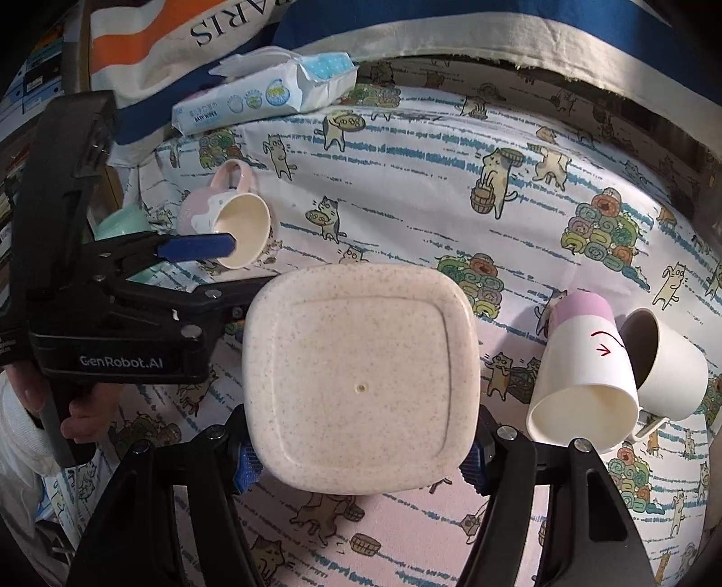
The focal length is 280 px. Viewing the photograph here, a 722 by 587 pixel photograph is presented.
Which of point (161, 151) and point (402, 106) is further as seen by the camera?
point (161, 151)

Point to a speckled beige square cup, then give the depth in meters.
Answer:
(359, 384), 0.070 meters

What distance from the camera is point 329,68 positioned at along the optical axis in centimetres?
19.7

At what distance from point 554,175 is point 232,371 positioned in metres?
0.280

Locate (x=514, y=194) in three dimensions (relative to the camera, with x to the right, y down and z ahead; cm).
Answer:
(11.2, -8.0, 16.8)

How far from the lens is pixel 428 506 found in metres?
0.128

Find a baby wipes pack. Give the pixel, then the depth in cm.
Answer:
(266, 95), 18.5 cm

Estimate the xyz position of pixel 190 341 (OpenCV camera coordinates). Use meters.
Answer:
(-0.056, 0.012, 0.078)

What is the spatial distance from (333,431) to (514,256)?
0.669ft

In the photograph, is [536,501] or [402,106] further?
[402,106]

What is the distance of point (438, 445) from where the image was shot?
6.5cm

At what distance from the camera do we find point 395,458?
64 mm

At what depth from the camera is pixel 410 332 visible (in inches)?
2.97

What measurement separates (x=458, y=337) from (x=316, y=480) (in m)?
0.057

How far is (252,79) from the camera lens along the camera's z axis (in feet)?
0.585

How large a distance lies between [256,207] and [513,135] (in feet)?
0.858

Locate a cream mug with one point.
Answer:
(664,365)

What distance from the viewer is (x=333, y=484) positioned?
2.50 inches

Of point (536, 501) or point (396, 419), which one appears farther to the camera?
point (536, 501)

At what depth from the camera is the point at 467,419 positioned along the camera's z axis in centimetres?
6.7

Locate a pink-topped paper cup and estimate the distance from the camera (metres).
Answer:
[582,379], 0.107 metres
